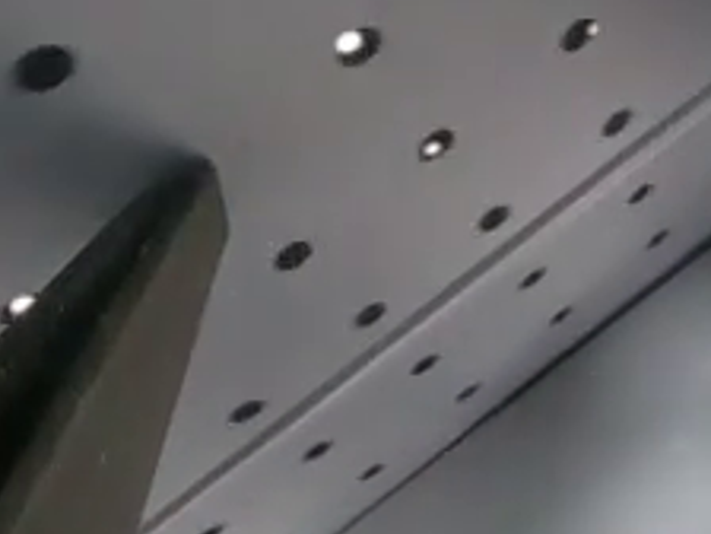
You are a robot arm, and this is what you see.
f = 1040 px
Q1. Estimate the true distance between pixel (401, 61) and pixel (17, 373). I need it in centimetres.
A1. 5.8

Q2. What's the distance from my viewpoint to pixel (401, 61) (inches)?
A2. 5.1

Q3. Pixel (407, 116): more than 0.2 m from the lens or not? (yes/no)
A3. No

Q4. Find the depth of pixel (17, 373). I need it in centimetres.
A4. 9.9

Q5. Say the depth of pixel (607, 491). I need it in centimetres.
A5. 20.8

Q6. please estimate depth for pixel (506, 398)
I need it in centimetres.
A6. 22.2

